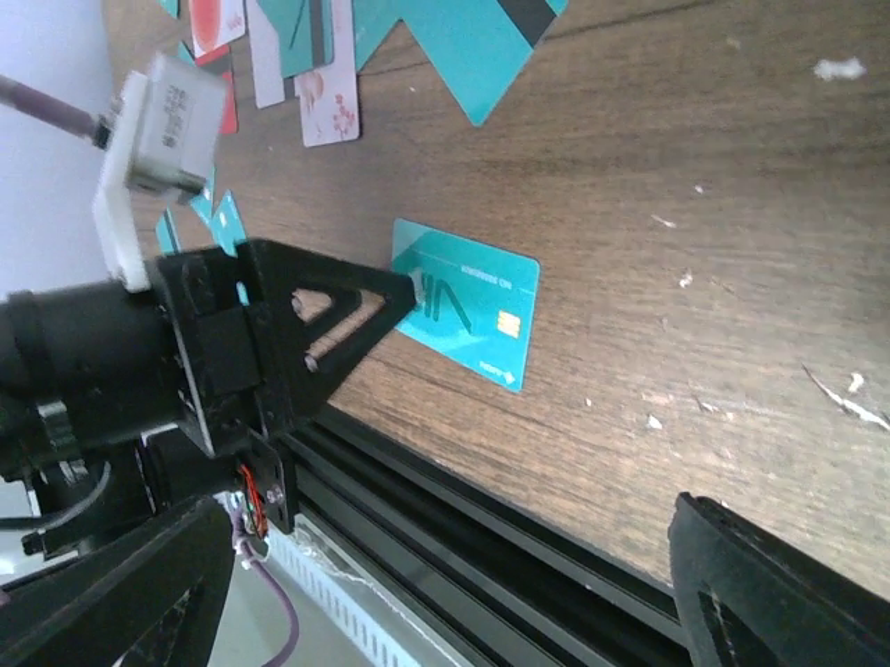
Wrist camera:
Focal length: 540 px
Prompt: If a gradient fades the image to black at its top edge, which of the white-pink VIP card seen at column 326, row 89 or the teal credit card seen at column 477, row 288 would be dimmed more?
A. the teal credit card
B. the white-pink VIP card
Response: B.

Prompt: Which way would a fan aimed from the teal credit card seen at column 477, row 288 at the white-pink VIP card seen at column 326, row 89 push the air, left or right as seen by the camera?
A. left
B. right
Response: A.

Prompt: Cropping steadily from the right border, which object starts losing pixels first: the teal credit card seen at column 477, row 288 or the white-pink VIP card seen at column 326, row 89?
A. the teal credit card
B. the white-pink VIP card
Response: A.

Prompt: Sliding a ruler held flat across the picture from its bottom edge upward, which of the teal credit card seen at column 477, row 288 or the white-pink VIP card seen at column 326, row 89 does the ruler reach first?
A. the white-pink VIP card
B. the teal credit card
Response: B.

